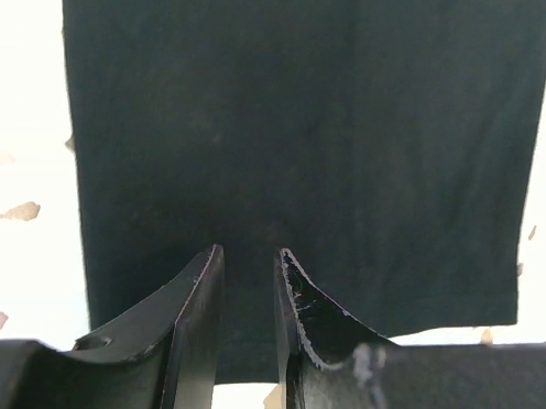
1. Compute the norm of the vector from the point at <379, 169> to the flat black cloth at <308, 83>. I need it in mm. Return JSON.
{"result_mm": 55}
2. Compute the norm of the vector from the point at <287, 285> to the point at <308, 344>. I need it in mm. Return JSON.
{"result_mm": 35}
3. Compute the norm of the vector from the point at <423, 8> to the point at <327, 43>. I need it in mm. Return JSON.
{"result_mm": 54}
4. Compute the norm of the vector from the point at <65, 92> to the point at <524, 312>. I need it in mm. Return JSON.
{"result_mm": 300}
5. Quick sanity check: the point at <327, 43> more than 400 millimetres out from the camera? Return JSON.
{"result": false}
